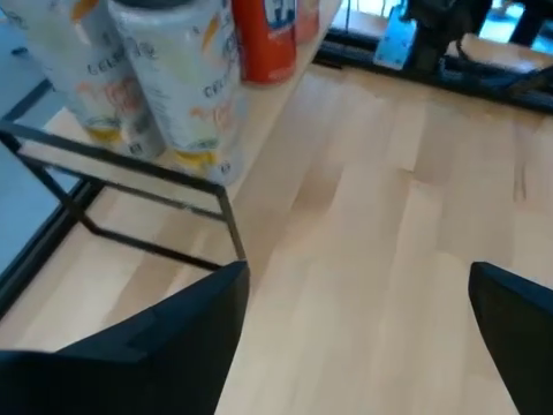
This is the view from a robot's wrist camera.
If the image were flipped left-to-right, on which side of the white can at (x=177, y=34) would the red can at (x=265, y=16) be, left or right?
left

To move the white can at (x=177, y=34) closer to the middle of the picture, which way would it have to go, right or left?
right

